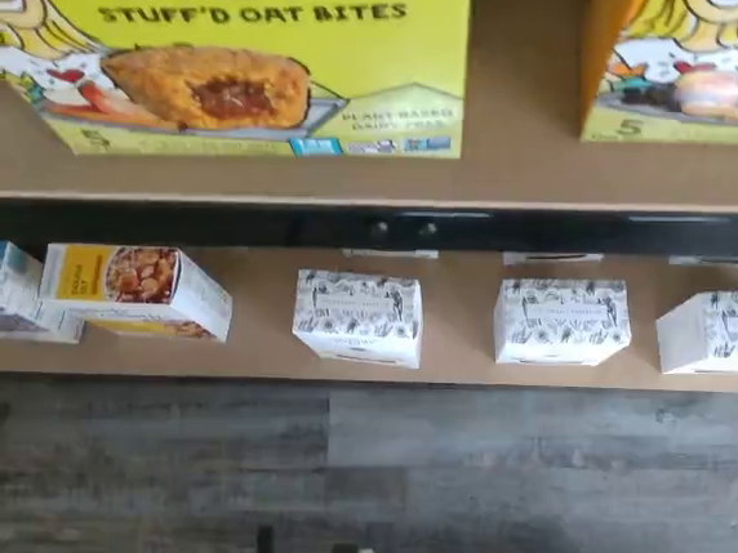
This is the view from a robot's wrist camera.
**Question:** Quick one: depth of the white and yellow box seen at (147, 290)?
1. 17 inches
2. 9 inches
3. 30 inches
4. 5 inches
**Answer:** 3

